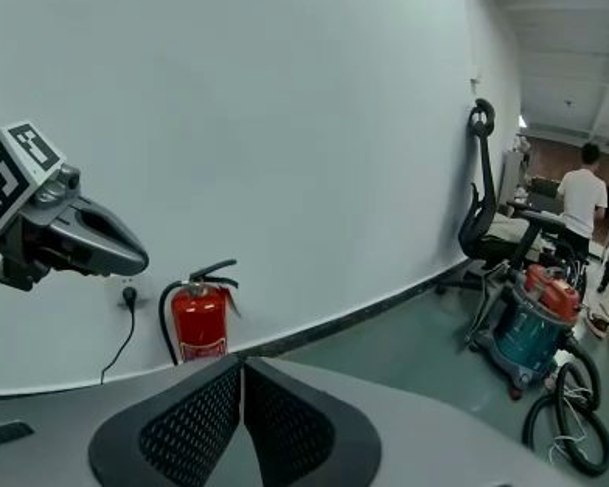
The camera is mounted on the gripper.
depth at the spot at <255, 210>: 0.612m.
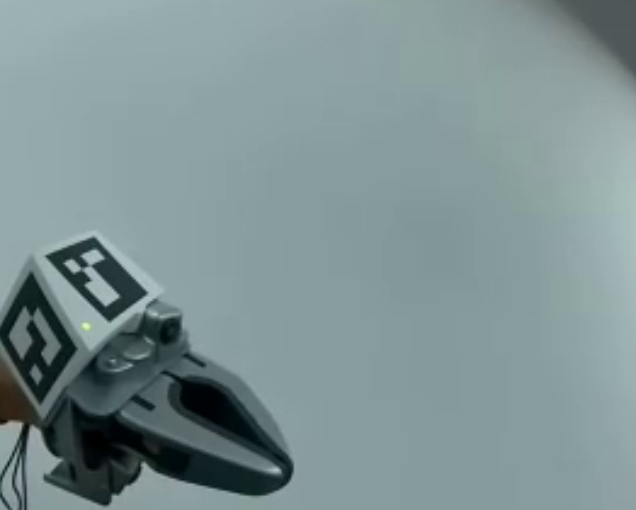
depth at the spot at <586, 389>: 0.825m.
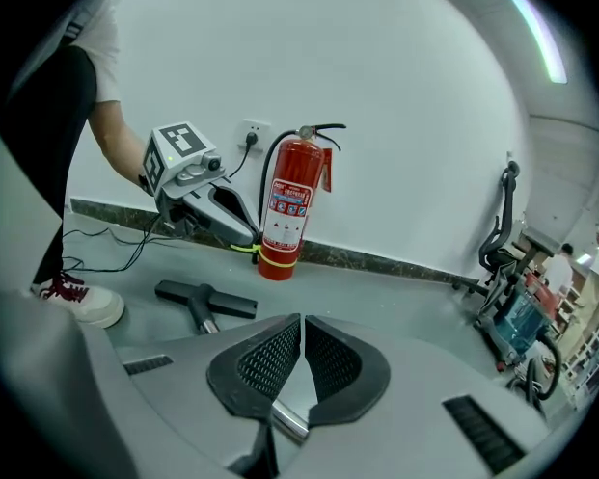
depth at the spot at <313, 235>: 0.578m.
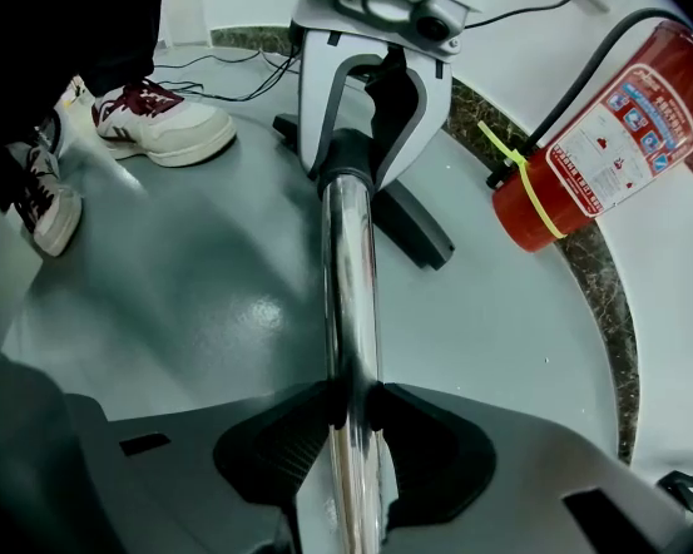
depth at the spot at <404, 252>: 0.196m.
